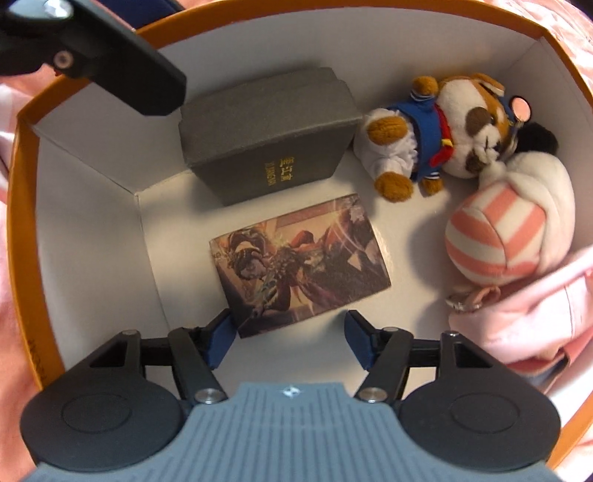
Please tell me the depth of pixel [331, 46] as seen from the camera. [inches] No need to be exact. 4 inches.
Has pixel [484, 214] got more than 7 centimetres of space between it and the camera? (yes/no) Yes.
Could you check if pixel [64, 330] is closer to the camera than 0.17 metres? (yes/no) Yes.
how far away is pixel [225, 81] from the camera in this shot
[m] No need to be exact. 0.11 metres.
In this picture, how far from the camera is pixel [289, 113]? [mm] 100 millimetres.
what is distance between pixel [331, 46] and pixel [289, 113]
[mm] 42 millimetres.
